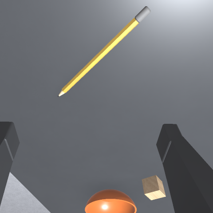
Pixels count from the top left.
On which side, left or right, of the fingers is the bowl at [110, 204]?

Right, no doubt.

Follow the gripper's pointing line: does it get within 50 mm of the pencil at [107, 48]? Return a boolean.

True

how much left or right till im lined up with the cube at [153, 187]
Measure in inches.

It's 4.8 in right.

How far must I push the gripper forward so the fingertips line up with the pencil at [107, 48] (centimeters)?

It's 12.0 cm.

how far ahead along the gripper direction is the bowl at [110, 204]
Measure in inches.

5.3 in ahead.

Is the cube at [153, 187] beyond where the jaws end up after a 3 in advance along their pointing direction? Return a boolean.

True

